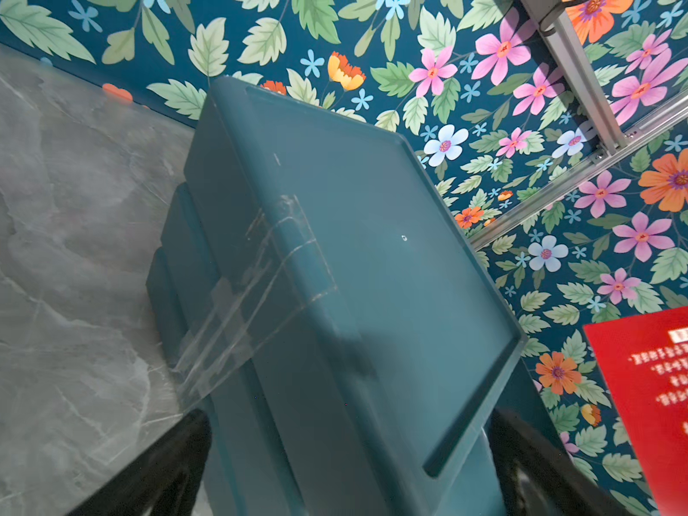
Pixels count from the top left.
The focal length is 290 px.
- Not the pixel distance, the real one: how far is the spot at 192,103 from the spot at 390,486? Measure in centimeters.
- about 50.0 cm
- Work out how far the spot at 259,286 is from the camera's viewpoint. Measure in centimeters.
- about 14.1 cm
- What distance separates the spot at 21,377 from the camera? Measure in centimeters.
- about 21.6 cm
